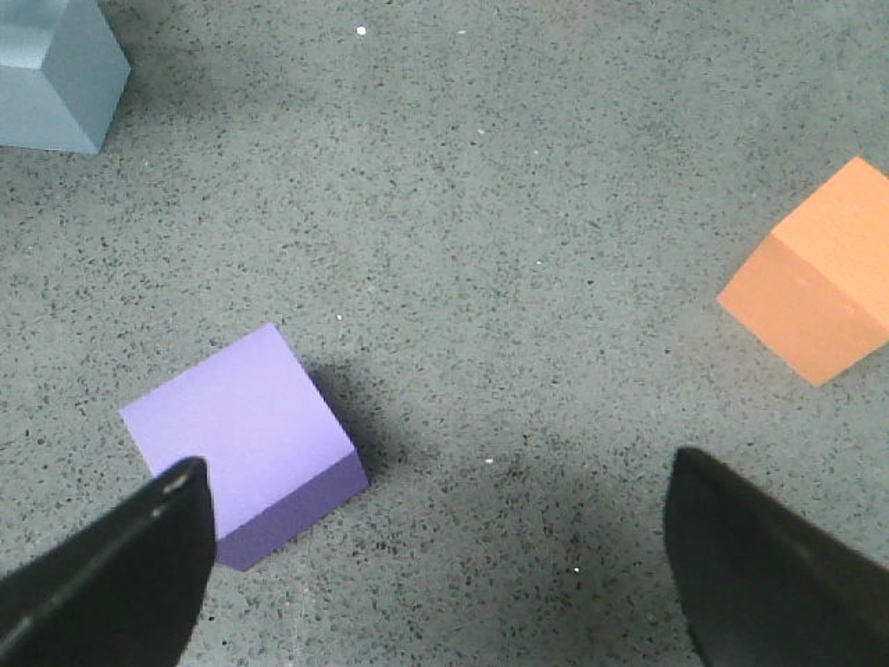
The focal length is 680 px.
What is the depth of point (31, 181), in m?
0.351
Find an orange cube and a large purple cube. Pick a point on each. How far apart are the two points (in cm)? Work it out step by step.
Orange cube: at (810, 291), depth ≈ 27.9 cm
Large purple cube: at (245, 410), depth ≈ 24.2 cm
Difference in the image plane ≈ 22.3 cm
Depth difference = 27.9 - 24.2 = 3.7 cm
Straight-line distance = √(difference in the image plane² + depth difference²) = √(22.3² + 3.7²) = 22.6 cm
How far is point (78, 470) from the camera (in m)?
0.290
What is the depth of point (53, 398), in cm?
30.3
